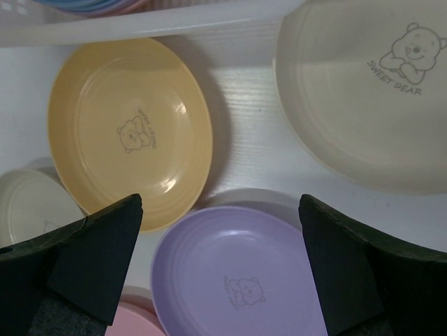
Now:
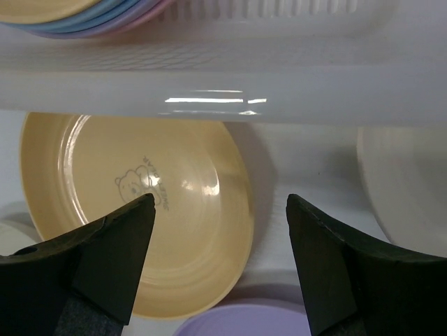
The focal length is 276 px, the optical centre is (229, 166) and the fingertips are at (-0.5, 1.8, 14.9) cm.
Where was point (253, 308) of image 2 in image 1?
[226, 209]
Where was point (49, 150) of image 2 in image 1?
[70, 106]
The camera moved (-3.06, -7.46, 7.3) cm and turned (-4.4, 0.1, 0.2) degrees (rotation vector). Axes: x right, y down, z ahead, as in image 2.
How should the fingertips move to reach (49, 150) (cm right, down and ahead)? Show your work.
In image 1: (70, 106)
Lens distortion: small
Corrected for the turn = (70, 106) rotated by (4.4, -0.1, -0.2) degrees = (66, 84)
Shift in y = 84 - 150 = -66 px
Pixels from centre = 84 - 166 = -82 px
Depth = (focal length * move down - pixels from centre * move ahead) / shift = (276 * (-7.46) - (-82) * 7.3) / (-66) = (-2058.96 - (-598.6)) / (-66) = -1460.36 / (-66) = 22.1 cm
Right of the camera ~ -14.6 cm
Down from the camera ~ -1.3 cm
From the fingertips = (right, down, depth) - fingertips = (-14.6, -1.3, 22.1) - (-0.5, 1.8, 14.9) = (-14.1, -3.1, 7.2) cm
Is that point where the fingertips would close? no
